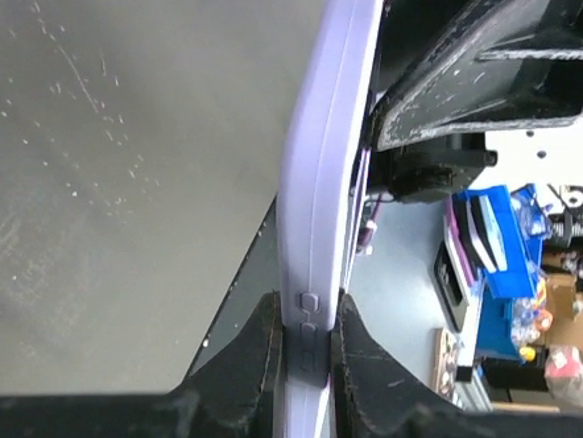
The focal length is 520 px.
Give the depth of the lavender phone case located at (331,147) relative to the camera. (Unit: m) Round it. Around 0.08 metres
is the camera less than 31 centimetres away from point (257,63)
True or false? False
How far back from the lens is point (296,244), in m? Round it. Around 0.09 metres
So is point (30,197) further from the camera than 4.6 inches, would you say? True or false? True
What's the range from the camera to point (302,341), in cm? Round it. Around 11 centimetres
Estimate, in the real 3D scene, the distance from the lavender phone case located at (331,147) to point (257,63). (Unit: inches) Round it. Around 15 inches
